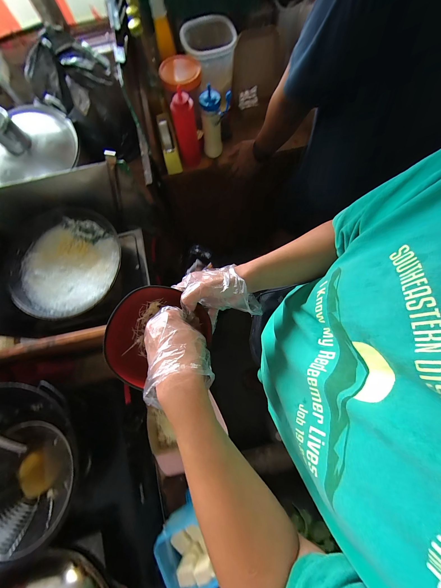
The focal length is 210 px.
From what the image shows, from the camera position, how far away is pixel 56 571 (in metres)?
0.459

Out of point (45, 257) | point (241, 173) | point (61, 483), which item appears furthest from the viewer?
point (241, 173)

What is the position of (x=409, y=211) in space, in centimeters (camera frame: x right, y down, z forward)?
(18.5, -8.1, 20.9)

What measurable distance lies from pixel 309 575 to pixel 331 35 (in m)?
0.670

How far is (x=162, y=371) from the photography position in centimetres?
24.5

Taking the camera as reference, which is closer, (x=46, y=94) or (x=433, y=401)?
(x=433, y=401)

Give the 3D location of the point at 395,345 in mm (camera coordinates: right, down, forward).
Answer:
(145, 42, 177)

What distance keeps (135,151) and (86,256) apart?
513 millimetres

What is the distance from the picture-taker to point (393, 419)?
0.177m

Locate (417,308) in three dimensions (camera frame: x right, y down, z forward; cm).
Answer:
(15.9, 1.2, 17.2)

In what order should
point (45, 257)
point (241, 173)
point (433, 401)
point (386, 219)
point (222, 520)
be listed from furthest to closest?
point (241, 173) > point (45, 257) > point (386, 219) > point (222, 520) > point (433, 401)

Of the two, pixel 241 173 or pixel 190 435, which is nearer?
pixel 190 435

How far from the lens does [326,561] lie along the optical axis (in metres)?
0.206

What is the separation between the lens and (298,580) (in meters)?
0.195

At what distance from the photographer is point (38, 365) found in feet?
2.057

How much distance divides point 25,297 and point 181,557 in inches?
31.17

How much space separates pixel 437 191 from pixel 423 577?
281 millimetres

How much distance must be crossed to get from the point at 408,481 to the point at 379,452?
22 millimetres

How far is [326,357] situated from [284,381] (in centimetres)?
7.8

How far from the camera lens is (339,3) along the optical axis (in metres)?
0.296

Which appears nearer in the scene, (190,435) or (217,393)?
(190,435)

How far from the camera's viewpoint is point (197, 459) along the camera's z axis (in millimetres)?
226

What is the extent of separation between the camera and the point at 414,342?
167mm
